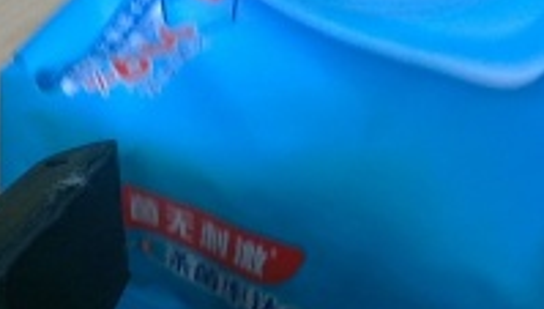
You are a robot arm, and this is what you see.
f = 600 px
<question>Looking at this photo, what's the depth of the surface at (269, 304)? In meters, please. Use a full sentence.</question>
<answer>The surface at (269, 304) has a depth from the camera of 0.10 meters.</answer>
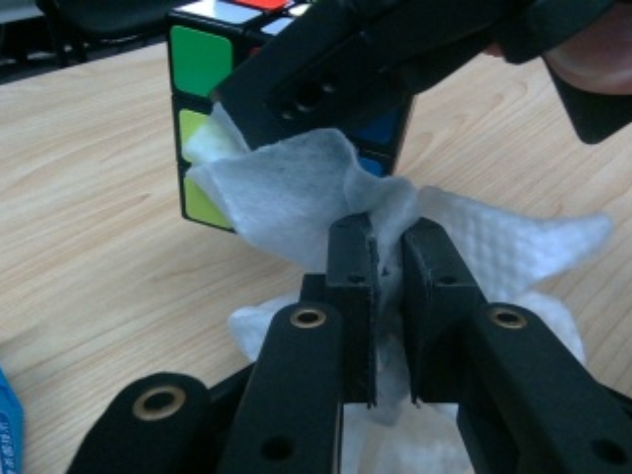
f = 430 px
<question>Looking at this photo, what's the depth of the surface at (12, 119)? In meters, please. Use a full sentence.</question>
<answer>The surface at (12, 119) has a depth from the camera of 0.30 meters.</answer>
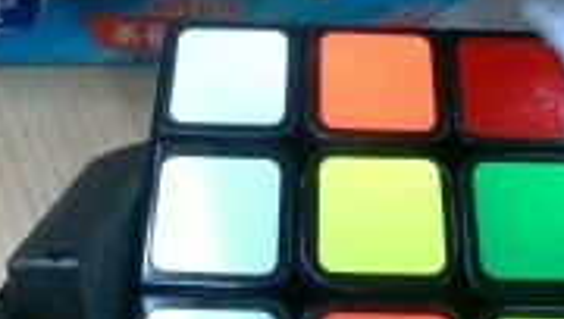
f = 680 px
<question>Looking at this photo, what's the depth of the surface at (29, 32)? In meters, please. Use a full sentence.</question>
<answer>The surface at (29, 32) has a depth from the camera of 0.20 meters.</answer>
